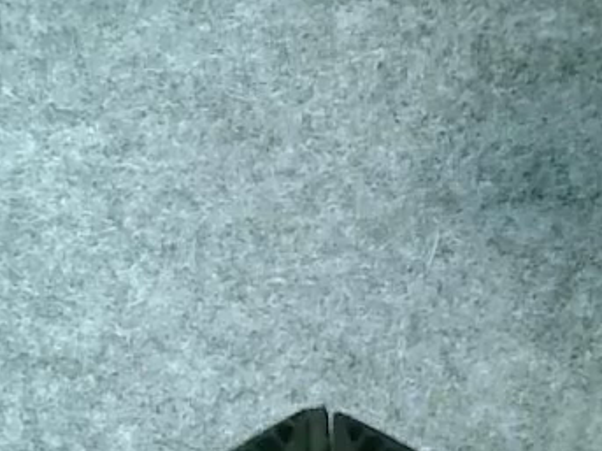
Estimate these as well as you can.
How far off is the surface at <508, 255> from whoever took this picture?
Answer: approximately 6.7 in
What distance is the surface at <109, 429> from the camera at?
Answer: approximately 8.0 in
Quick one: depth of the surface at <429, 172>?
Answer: approximately 6.8 in
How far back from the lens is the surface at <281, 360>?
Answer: approximately 7.4 in
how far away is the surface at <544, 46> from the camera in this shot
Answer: approximately 6.4 in
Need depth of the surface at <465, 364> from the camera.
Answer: approximately 7.0 in
